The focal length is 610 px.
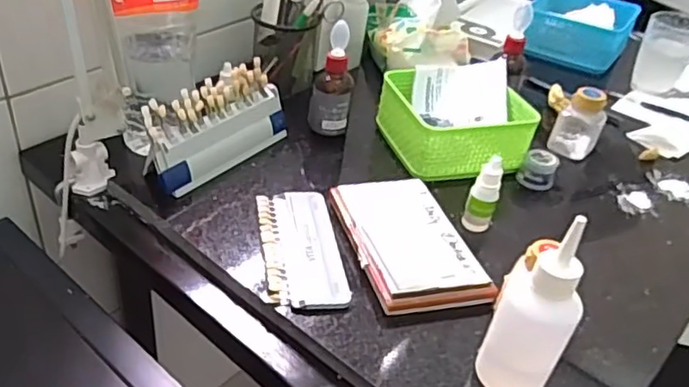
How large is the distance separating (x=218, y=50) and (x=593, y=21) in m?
0.56

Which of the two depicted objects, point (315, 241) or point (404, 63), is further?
point (404, 63)

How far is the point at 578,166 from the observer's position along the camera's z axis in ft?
2.37

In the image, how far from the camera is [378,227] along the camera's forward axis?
1.797ft

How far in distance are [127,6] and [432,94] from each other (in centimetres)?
35.4

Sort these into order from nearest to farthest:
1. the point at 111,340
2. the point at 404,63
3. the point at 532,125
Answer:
the point at 111,340, the point at 532,125, the point at 404,63

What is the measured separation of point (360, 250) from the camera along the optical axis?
53.5cm

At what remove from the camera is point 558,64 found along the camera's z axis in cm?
95.4

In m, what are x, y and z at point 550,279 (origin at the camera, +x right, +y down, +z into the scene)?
(0.124, 0.053, 0.397)

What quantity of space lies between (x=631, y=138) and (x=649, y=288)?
0.901 feet

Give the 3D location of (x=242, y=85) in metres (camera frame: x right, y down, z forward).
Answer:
(-0.109, -0.113, 0.638)

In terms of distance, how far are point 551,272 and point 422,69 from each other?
393 millimetres

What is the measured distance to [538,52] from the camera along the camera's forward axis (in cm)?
96.3

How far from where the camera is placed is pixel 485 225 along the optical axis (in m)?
0.60

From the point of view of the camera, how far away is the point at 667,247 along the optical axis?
61.7cm

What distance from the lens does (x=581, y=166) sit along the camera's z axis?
28.55 inches

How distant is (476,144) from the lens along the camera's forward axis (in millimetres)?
657

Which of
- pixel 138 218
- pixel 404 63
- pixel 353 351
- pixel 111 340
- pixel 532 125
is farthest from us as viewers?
pixel 404 63

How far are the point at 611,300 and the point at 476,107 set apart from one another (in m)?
0.27

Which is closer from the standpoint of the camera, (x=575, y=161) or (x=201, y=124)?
(x=201, y=124)

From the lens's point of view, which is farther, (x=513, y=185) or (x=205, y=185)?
(x=513, y=185)

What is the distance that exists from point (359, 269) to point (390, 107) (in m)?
0.23

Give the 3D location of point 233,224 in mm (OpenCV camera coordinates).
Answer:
(-105, 29, 562)
